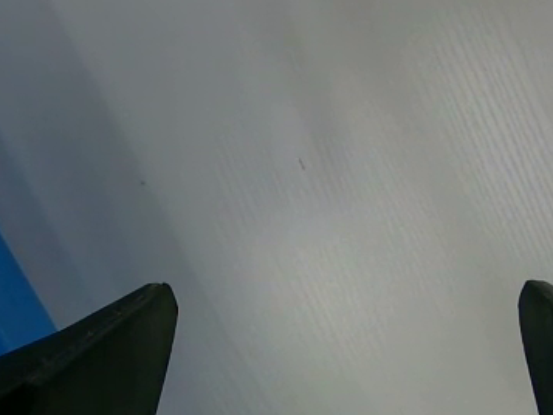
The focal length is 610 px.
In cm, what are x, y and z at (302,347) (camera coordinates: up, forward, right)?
(-8.2, 35.1, 1.6)

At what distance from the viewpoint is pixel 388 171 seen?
0.339 m

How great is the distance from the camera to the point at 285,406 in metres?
0.356

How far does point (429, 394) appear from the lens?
361mm

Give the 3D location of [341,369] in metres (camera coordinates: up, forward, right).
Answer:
(-0.096, 0.355, 0.039)

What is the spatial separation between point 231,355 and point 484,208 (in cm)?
17.0

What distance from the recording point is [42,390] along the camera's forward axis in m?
0.090

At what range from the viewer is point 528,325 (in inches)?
5.43

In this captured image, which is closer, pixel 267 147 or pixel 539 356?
pixel 539 356

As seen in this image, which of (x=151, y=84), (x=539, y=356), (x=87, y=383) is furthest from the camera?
(x=151, y=84)

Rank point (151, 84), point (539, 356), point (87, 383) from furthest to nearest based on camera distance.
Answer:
1. point (151, 84)
2. point (539, 356)
3. point (87, 383)

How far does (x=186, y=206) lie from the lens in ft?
1.100

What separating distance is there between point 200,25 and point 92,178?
9.8 centimetres

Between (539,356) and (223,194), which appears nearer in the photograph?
(539,356)

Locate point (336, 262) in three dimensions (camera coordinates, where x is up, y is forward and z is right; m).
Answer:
(-0.031, 0.345, 0.035)

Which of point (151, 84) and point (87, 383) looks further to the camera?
point (151, 84)

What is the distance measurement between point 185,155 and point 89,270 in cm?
8.1

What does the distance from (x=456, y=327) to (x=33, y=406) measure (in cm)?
30.7

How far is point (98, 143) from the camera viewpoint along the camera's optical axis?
1.075 feet

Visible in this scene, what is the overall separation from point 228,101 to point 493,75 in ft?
0.490

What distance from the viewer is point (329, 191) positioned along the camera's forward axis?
1.111 feet

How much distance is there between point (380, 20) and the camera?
0.327m

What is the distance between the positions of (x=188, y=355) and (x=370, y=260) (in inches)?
4.60
